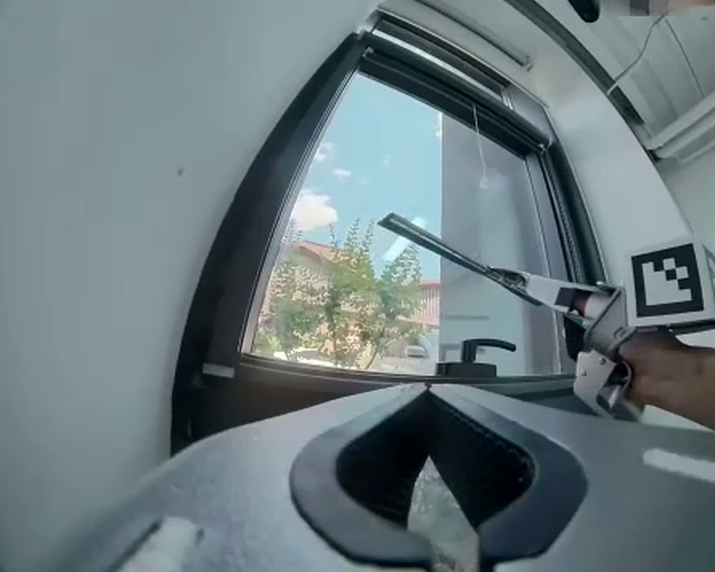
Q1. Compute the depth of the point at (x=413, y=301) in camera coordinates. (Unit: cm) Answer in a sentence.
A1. Measured from the camera, the point at (x=413, y=301) is 44.4 cm away.

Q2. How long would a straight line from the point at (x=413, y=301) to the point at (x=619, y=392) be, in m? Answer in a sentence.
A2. Between the point at (x=413, y=301) and the point at (x=619, y=392), the distance is 0.348 m.

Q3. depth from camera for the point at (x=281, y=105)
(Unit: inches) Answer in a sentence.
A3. The distance from the camera to the point at (x=281, y=105) is 11.2 in.

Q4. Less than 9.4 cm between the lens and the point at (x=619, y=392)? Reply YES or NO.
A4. NO

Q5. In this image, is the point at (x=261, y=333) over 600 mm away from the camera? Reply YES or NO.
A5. NO

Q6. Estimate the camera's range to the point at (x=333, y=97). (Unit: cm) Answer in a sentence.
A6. The point at (x=333, y=97) lies at roughly 38.0 cm from the camera.

